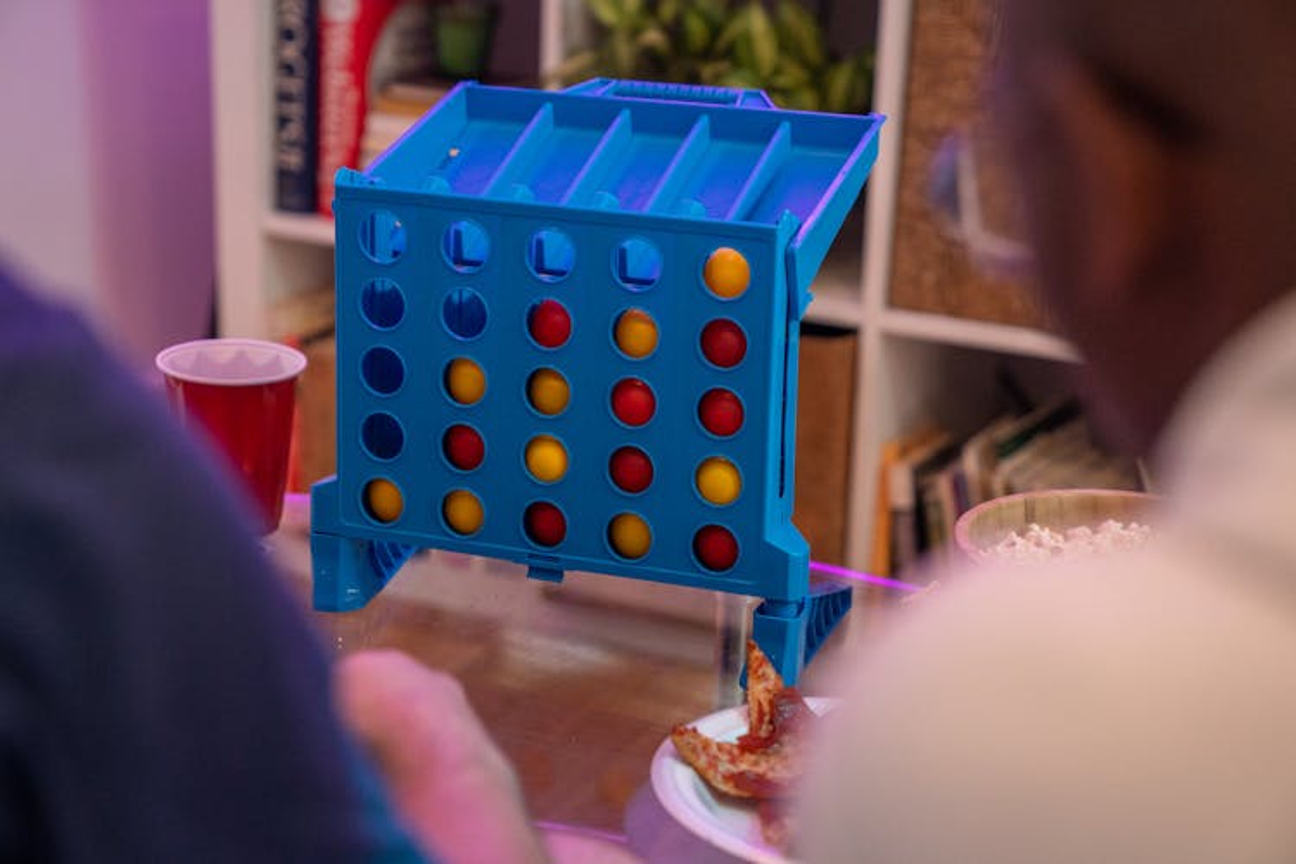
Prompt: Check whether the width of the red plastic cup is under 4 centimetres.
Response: nope

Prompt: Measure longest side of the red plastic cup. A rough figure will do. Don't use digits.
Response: twelve centimetres

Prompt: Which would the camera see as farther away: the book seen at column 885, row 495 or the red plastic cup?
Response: the book

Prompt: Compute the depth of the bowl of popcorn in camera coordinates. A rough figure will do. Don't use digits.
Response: one hundred seventy centimetres

